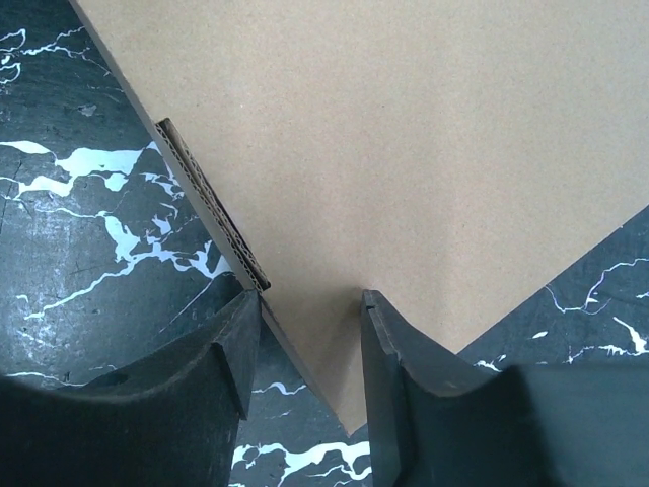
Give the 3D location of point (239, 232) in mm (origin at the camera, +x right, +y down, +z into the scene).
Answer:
(-26, -3, 137)

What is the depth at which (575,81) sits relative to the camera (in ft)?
0.564

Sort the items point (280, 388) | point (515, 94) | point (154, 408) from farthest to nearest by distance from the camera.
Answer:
point (280, 388) > point (515, 94) > point (154, 408)

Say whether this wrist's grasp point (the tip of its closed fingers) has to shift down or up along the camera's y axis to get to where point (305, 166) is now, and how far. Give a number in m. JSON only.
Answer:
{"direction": "up", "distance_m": 0.044}

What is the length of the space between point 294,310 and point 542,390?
115 mm

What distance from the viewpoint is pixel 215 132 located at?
13.4cm

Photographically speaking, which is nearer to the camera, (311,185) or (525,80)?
(311,185)

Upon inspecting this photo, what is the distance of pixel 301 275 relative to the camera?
0.143 metres

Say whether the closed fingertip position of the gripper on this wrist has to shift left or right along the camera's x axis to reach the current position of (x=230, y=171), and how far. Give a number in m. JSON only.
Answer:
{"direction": "left", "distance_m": 0.023}

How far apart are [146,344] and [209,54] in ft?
0.400

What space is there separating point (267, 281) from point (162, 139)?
5.7 cm

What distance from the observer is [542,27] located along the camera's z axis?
166mm

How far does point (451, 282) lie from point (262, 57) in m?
0.101

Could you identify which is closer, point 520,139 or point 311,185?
point 311,185

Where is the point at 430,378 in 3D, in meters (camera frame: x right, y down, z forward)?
(0.018, 0.022, 0.072)

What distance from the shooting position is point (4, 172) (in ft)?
0.562

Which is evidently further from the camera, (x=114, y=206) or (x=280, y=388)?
(x=280, y=388)

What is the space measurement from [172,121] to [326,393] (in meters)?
0.100

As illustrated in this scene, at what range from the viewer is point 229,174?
0.136m

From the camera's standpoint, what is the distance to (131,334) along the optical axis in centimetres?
18.7

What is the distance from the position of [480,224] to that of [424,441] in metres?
0.123

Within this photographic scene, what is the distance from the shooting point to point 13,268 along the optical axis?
17.3 cm

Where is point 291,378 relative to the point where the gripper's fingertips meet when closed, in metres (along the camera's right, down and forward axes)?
(-0.010, 0.045, 0.058)

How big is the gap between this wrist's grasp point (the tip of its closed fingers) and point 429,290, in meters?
0.044

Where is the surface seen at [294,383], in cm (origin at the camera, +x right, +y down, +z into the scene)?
(-1.4, 6.6, 20.8)

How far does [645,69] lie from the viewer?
0.182 metres

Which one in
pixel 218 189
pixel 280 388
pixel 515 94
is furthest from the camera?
pixel 280 388
